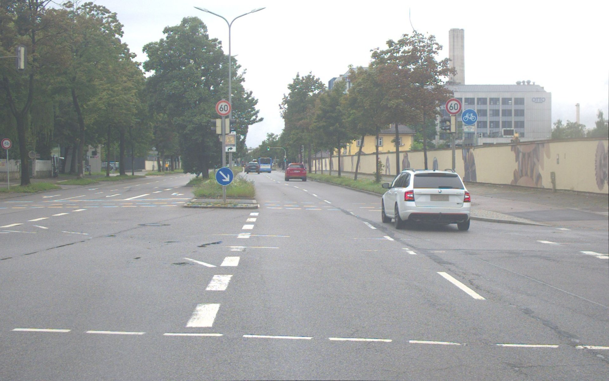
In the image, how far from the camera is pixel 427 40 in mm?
44706

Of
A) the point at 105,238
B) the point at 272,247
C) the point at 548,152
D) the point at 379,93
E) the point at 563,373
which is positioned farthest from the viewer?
the point at 379,93

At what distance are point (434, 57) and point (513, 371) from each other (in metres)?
35.6

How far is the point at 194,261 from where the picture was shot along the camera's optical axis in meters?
16.5

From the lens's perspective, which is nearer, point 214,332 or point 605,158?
point 214,332

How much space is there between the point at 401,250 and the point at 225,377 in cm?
1164

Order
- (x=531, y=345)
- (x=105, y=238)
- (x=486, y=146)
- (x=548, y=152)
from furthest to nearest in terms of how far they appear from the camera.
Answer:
(x=486, y=146)
(x=548, y=152)
(x=105, y=238)
(x=531, y=345)

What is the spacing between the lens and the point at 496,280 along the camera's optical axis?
14.9 m

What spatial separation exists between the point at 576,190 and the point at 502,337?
37.0m

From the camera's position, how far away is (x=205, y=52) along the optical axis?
71955 mm

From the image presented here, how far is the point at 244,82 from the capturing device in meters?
71.8

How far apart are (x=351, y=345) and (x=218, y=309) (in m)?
2.36

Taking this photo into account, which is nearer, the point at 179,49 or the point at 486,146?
the point at 486,146

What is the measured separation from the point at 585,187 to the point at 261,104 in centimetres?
3396

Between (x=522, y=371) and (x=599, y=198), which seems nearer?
(x=522, y=371)

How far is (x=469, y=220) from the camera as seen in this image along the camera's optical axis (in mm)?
24457

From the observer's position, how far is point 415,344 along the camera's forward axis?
934cm

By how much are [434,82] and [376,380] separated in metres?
37.2

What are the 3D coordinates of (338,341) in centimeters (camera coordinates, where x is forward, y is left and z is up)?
(936, -31, -133)

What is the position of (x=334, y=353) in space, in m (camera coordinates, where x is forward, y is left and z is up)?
(8.77, -0.26, -1.34)

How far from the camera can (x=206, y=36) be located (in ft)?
244

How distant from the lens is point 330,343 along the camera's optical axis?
30.9 ft

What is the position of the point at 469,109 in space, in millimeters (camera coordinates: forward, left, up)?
(39393, -6042, 2764)
